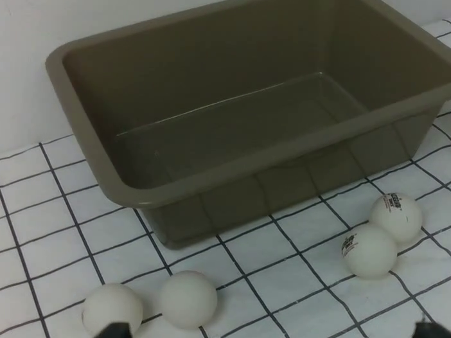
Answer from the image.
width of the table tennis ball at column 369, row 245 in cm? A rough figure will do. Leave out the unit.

4

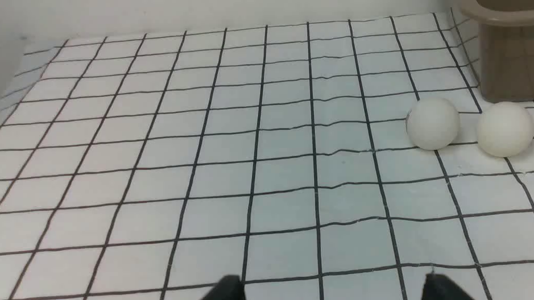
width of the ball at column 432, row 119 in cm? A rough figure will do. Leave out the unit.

4

